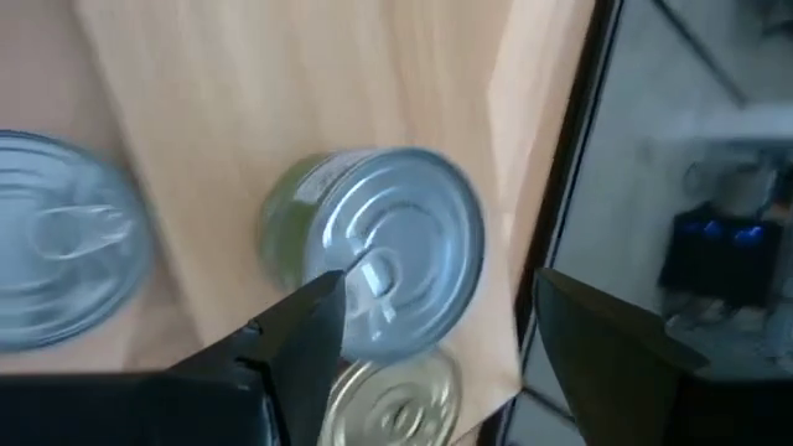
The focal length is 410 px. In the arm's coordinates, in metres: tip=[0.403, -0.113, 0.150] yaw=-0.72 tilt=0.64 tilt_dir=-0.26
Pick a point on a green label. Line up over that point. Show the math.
Green label: at (288, 226)
Going straight down, the gripper lands at: (349, 262)
Error right in the picture ~ -0.009 m
Error up in the picture ~ 0.011 m
Picture right, in the arm's axes = (cos(yaw), sin(yaw)) = (cos(-0.72), sin(-0.72)) = (0.752, -0.659)
Picture up, in the arm's axes = (-sin(yaw), cos(yaw)) = (0.659, 0.752)
Move = error right * picture right + error up * picture up = -0.009 * (0.752, -0.659) + 0.011 * (0.659, 0.752) = (0.000, 0.014) m
Target = tip + move = (0.403, -0.113) + (0.000, 0.014) = (0.403, -0.099) m
Distance to move = sqrt(0.000**2 + 0.014**2) = 0.014 m
Lined up before the move (within 0.02 m)? 0.014 < 0.02, so yes
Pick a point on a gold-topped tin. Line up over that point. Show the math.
Gold-topped tin: at (399, 403)
Going straight down, the gripper lands at: (349, 262)
Error right in the picture ~ 0.045 m
Error up in the picture ~ -0.084 m
Picture right, in the arm's axes = (cos(yaw), sin(yaw)) = (cos(-0.72), sin(-0.72)) = (0.752, -0.659)
Picture up, in the arm's axes = (-sin(yaw), cos(yaw)) = (0.659, 0.752)
Move = error right * picture right + error up * picture up = 0.045 * (0.752, -0.659) + (-0.084) * (0.659, 0.752) = (-0.022, -0.093) m
Target = tip + move = (0.403, -0.113) + (-0.022, -0.093) = (0.381, -0.206) m
Distance to move = sqrt((-0.022)**2 + (-0.093)**2) = 0.096 m
Lined up before the move (within 0.02 m)? 0.096 >= 0.02, so no
